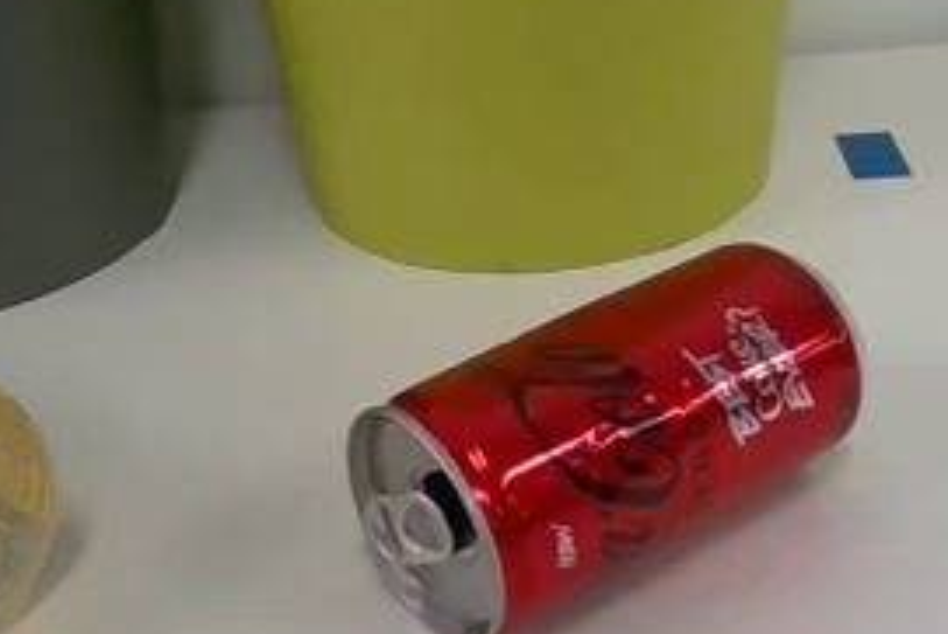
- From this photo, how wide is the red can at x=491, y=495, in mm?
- 50 mm
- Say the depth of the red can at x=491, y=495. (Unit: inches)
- 10 in
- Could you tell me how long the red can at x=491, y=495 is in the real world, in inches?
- 4 in
